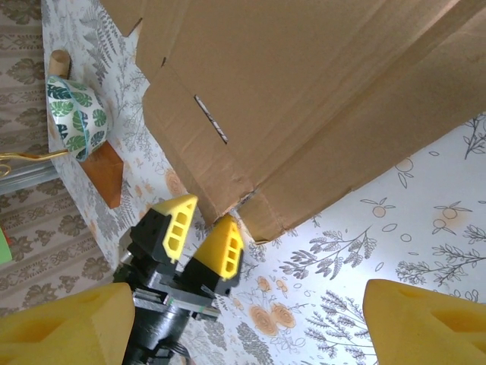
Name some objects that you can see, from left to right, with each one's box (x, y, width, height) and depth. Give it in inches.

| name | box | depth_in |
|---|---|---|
| green object | [0, 230, 12, 34] | 15.5 |
| brown cardboard tube | [48, 49, 22, 30] | 18.0 |
| brown wooden block | [80, 142, 43, 66] | 18.9 |
| flattened cardboard box | [137, 0, 349, 240] | 8.9 |

